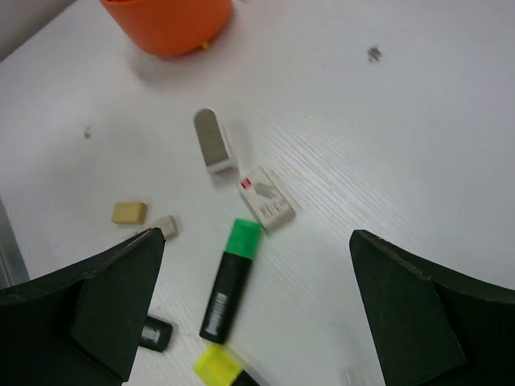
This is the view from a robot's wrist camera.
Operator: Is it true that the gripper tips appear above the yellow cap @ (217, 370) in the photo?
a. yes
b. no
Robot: a. yes
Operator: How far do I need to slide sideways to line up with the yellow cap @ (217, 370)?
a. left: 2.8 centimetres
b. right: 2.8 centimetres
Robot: a. left: 2.8 centimetres
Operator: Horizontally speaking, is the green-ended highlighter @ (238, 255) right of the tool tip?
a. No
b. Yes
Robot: a. No
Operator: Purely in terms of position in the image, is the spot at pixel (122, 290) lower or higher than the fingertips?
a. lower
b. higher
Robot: a. lower
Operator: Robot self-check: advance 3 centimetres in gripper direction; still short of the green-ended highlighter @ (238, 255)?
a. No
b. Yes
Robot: b. Yes
